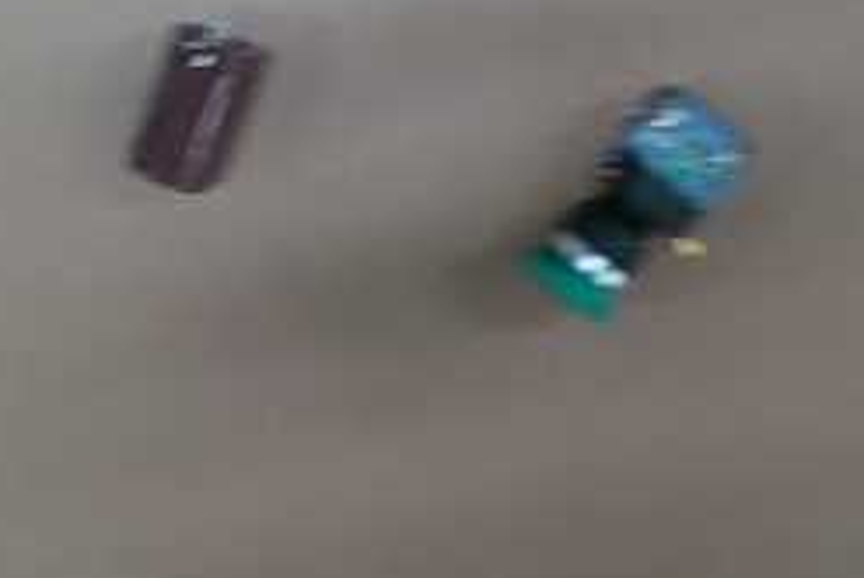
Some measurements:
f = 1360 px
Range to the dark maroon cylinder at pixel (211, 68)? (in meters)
0.440 meters.
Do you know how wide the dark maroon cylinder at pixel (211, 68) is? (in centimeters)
The dark maroon cylinder at pixel (211, 68): about 3.1 centimeters.
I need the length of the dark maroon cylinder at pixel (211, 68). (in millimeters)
I'd say 56 millimeters.
